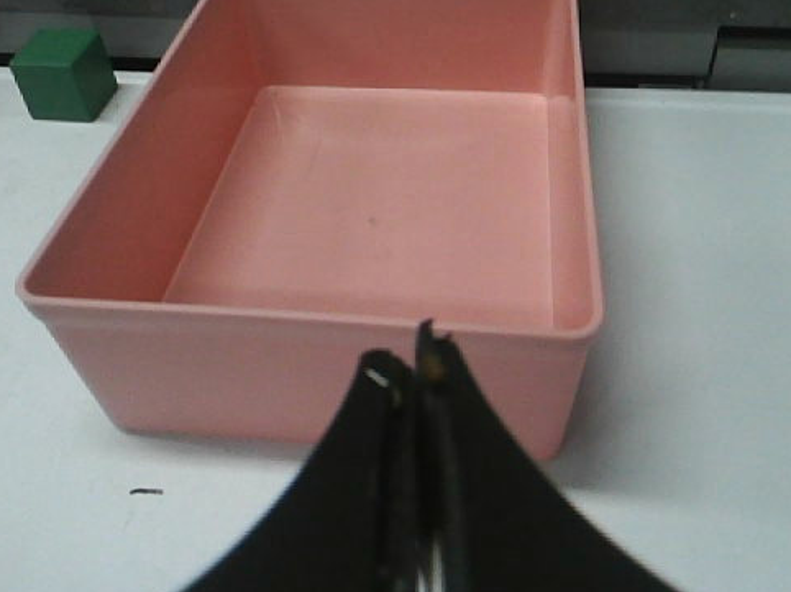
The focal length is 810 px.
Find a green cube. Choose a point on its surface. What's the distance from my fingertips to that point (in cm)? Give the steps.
Where the fingertips would meet: pixel (417, 409), depth: about 11.7 cm
Green cube: pixel (64, 74), depth: about 57.9 cm
Forward = object depth - fingertip depth = 57.9 - 11.7 = 46.2 cm
Right of the fingertips: about -24.0 cm
Down from the fingertips: about -11.2 cm
Total distance = sqrt(forward^2 + right^2 + down^2) = sqrt(46.2^2 + (-24.0)^2 + (-11.2)^2) = 53.3 cm
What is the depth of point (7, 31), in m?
0.652
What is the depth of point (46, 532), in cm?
36.4
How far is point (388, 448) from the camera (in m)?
0.087
